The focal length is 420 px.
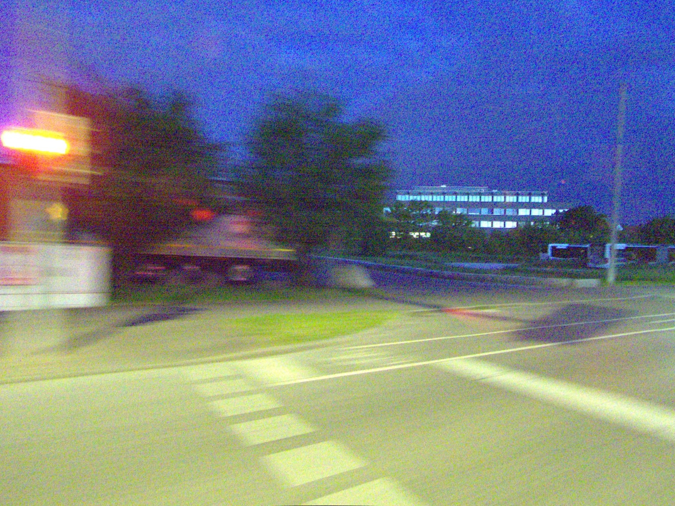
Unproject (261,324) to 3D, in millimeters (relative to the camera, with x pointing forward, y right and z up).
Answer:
(8506, -1564, -1420)

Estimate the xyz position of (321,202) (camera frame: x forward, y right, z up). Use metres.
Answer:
(15.09, -0.58, 1.77)

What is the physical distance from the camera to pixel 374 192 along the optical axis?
553 inches

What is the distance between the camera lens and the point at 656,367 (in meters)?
6.27

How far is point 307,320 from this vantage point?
9.34m

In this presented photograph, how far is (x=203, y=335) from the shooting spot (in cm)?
791

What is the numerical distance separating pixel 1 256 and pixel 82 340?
11.0 feet

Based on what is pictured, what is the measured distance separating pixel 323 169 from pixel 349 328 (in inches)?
244

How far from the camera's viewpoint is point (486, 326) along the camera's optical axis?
996 cm

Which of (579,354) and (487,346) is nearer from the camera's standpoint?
(579,354)

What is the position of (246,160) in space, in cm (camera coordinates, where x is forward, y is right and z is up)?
(1400, -308, 300)

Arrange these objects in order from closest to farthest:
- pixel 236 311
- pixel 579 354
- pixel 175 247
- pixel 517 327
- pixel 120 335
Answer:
pixel 579 354, pixel 120 335, pixel 517 327, pixel 236 311, pixel 175 247

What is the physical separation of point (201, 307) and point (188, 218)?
97.3 inches

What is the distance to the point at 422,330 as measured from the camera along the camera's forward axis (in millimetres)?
9213

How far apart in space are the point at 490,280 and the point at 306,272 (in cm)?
1265

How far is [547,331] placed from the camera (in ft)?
30.6

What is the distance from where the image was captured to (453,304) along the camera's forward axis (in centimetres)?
1330

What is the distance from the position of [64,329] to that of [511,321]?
400 inches

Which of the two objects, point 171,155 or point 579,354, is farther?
point 171,155

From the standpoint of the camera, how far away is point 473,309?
12.9 metres

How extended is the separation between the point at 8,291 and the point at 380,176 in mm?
10029

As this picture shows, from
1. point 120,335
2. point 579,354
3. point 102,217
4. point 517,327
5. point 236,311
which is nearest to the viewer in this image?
point 579,354
